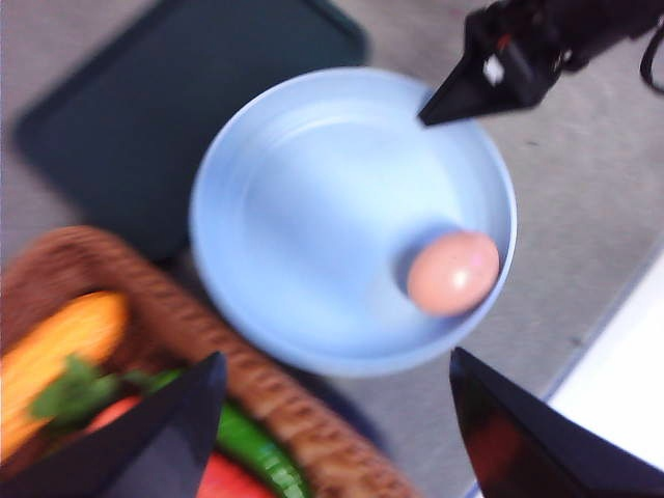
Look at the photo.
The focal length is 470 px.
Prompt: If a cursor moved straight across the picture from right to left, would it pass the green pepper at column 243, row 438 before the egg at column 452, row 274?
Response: no

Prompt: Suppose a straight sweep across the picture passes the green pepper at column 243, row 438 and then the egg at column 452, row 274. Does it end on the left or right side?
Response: right

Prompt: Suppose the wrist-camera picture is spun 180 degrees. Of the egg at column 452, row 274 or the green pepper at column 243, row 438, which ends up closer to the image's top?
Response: the green pepper

